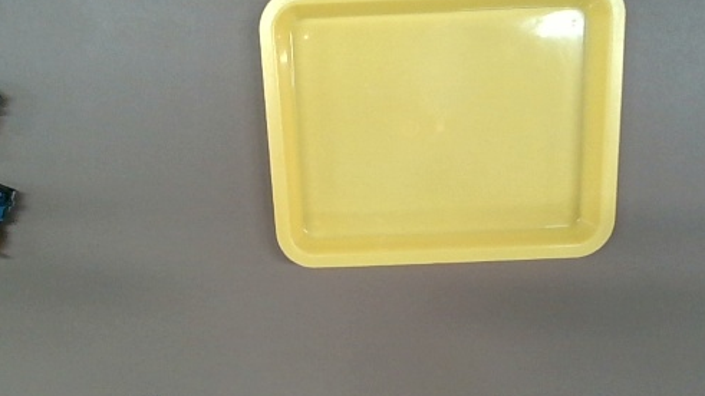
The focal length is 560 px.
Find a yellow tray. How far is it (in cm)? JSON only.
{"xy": [282, 122], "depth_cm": 52.8}
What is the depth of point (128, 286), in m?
0.59
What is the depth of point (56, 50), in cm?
54.0
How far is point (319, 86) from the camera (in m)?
0.54
